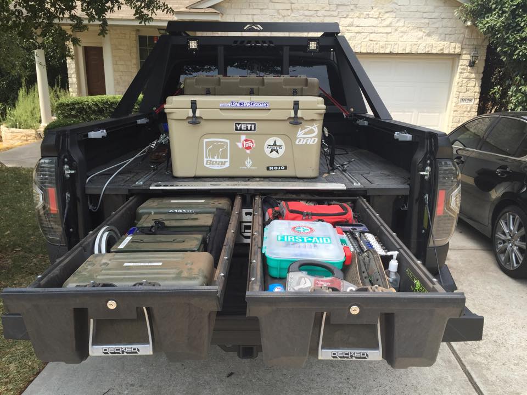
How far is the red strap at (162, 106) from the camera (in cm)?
468.8
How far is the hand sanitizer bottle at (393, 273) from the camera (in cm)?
229.1
